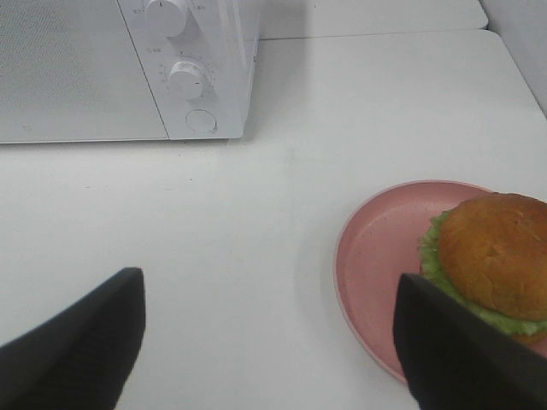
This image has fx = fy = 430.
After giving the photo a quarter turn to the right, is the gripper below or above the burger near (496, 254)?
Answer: above
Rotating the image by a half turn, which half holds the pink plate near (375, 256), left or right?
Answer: left
